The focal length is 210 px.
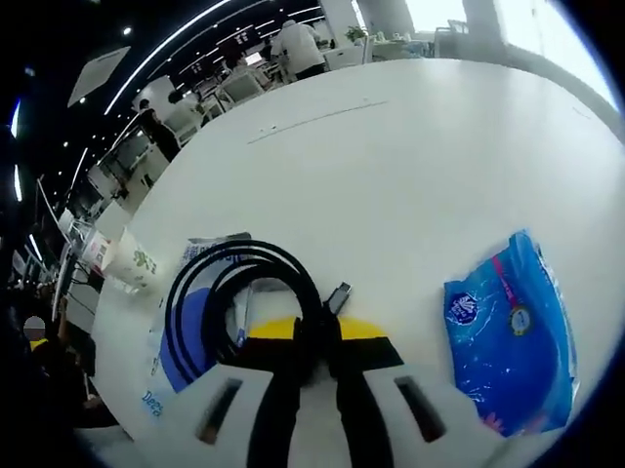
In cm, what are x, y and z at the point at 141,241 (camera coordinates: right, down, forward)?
(-37.8, 2.5, 32.6)

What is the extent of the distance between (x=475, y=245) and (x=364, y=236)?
3.62 inches

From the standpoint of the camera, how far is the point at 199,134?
73.9cm

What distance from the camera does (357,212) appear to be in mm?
182

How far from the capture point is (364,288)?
0.452ft

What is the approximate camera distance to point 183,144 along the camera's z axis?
2.330m

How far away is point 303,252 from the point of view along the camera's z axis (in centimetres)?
17.5

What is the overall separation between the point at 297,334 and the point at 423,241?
11.4cm

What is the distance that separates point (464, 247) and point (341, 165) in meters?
0.161

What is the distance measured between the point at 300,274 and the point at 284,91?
782 millimetres

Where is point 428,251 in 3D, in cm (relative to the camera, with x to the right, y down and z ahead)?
(8.3, 1.6, 13.7)

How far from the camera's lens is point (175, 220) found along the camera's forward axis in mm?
304

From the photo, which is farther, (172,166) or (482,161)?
(172,166)

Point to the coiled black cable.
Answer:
(244, 292)

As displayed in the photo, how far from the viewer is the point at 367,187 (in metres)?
0.197

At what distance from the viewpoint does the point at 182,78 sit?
2227mm

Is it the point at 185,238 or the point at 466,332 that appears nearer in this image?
the point at 466,332

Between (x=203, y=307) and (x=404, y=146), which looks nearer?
(x=203, y=307)
